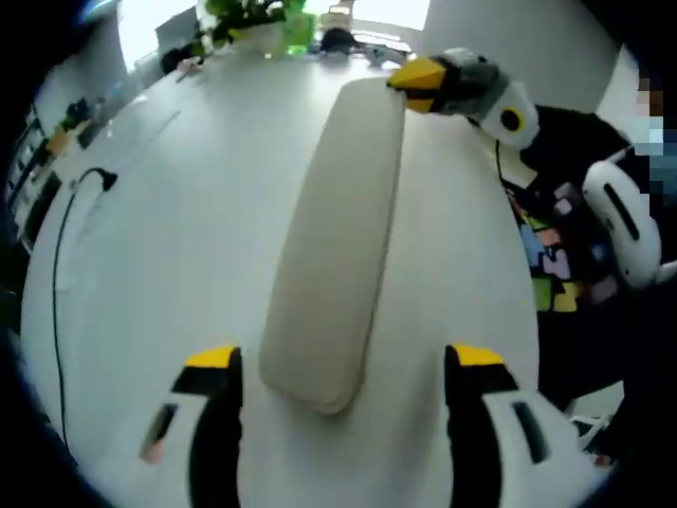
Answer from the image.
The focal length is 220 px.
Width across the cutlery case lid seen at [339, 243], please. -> Approx. 5.2 cm.
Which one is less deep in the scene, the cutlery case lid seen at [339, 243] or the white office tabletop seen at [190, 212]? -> The cutlery case lid.
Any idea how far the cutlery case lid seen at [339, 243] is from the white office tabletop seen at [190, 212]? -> Approx. 16.5 cm.
